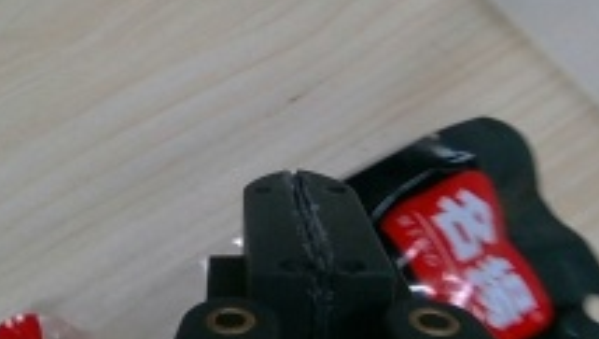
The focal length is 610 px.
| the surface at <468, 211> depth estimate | 15.4 centimetres |
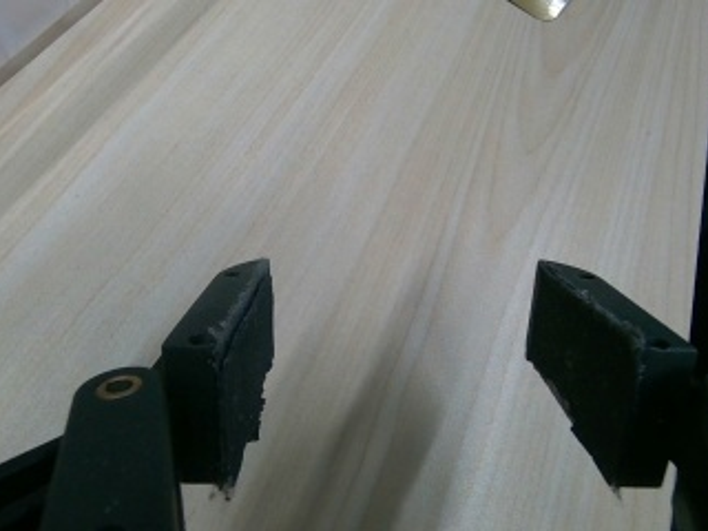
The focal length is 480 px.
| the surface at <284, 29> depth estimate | 17.3 centimetres |
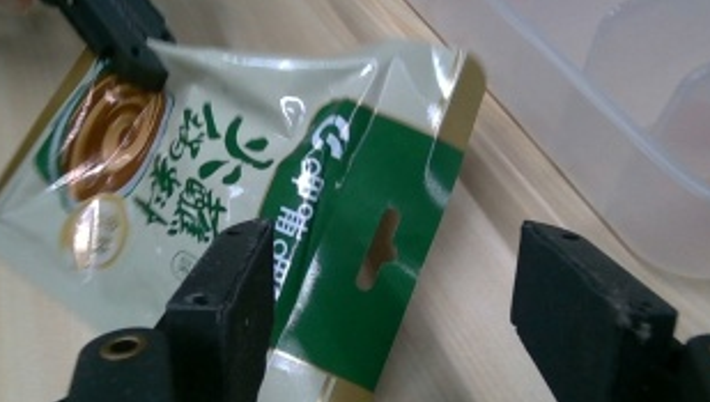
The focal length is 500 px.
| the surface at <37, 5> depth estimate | 28.4 centimetres |
